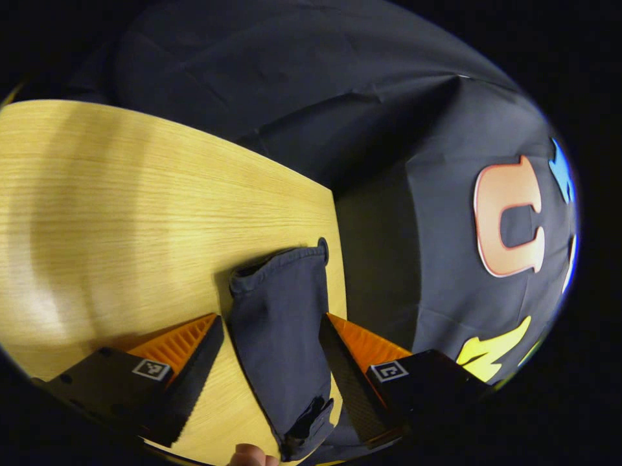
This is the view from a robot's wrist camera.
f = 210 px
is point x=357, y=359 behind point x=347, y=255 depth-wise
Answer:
No.
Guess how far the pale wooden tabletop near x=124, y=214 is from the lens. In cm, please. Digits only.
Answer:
8.1
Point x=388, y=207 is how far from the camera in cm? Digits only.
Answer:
43.3
